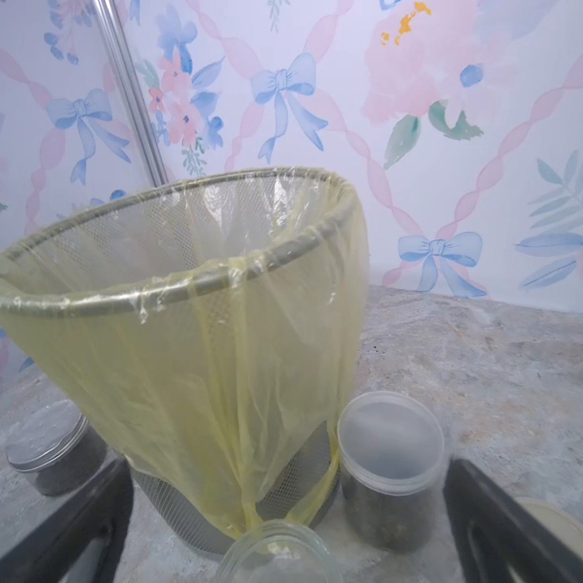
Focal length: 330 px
Operator: Would a person carrying the tan round lid seen at [567, 529] over to the yellow bag seen at [182, 302] have to move it toward the right or the left side of the photo?
Robot: left
Operator: vertically in the picture, does the tan round lid seen at [567, 529] go down or up to reach the yellow bag seen at [182, 302]?
Robot: up
Operator: In camera depth, does carrying the tan round lid seen at [567, 529] to the yellow bag seen at [182, 302] take it farther from the lens or closer to the lens?
Robot: closer
